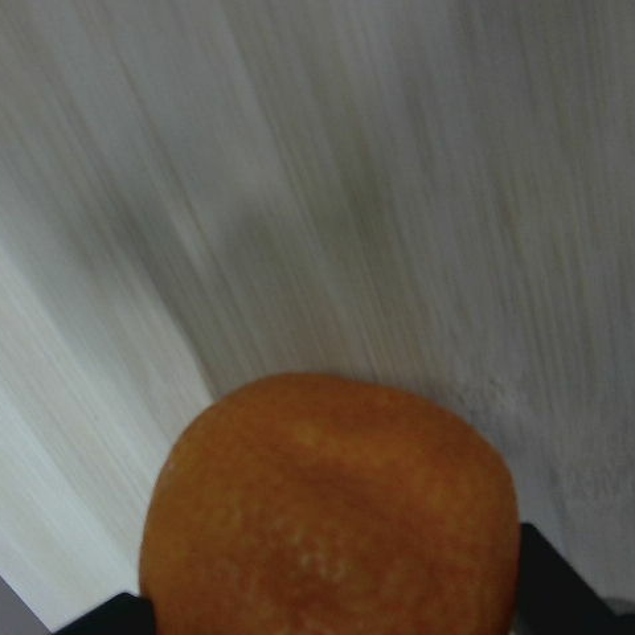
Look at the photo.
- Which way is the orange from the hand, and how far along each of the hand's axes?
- Right by 0.0 cm, up by 2.8 cm, back by 4.3 cm
